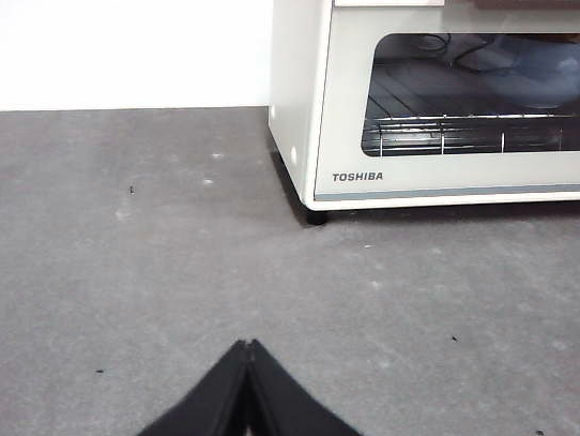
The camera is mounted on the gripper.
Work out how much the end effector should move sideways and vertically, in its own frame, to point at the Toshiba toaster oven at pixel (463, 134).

right by 17.0 centimetres and up by 2.7 centimetres

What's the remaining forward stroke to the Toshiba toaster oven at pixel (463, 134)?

roughly 29.1 centimetres

